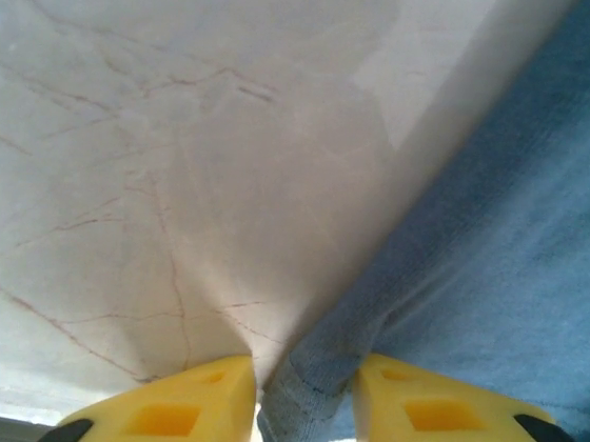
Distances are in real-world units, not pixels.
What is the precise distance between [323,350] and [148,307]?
1.33 inches

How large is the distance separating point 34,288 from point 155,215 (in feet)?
0.082

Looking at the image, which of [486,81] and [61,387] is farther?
[61,387]

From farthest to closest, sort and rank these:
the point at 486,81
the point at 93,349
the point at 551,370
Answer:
the point at 551,370, the point at 93,349, the point at 486,81

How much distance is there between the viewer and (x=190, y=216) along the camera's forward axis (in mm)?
63

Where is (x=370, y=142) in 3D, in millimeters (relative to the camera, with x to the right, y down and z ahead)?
(11, -11, 60)

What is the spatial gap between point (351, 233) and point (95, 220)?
0.040 metres

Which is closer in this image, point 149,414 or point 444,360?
point 149,414

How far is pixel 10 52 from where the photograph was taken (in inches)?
1.81

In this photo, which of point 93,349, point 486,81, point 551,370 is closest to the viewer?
point 486,81

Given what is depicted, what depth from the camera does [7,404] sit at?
8.4cm

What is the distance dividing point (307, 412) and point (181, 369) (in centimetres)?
2.7

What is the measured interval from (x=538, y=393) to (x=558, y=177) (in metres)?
0.075

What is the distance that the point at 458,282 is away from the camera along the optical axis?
78 millimetres

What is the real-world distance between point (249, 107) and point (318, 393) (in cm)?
5.8

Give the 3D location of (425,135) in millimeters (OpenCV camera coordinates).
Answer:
(19, -13, 61)

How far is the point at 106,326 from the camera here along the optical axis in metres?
0.075

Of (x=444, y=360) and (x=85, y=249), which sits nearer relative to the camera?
(x=85, y=249)

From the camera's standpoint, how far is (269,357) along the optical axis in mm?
88

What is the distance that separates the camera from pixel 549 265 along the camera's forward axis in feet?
0.264

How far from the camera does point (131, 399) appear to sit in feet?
0.228

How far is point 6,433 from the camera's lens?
0.090m

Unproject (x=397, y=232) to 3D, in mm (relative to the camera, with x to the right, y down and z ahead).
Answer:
(18, 2, 70)
